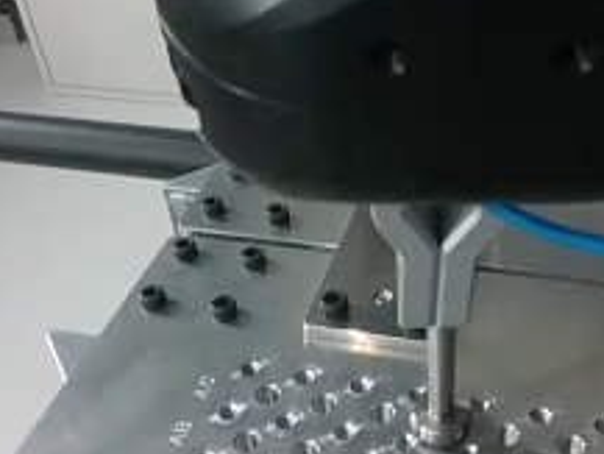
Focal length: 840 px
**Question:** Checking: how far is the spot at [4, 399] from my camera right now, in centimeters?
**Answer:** 125.7

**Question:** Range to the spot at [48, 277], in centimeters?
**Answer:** 145.7

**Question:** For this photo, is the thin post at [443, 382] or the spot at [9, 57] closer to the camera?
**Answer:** thin post at [443, 382]

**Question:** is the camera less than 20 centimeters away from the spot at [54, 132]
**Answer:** no

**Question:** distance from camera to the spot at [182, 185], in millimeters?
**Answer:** 426

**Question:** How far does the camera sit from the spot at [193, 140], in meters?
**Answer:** 0.479

